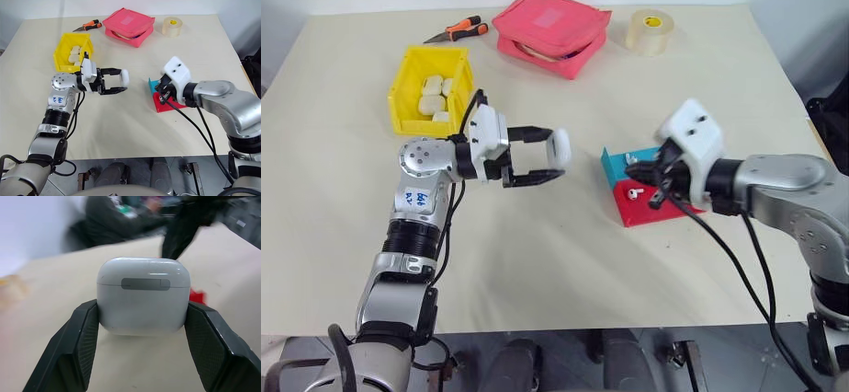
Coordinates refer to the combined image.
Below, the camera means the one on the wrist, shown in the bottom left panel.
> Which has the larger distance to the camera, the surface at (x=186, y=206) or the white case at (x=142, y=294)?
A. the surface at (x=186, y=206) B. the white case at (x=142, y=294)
A
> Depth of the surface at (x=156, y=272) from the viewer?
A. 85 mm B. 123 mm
A
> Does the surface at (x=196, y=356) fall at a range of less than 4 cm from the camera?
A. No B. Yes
A
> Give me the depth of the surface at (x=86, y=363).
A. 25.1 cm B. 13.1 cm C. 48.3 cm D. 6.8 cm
D
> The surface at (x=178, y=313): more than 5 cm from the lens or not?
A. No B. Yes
B
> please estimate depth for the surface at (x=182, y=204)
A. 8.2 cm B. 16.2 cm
B
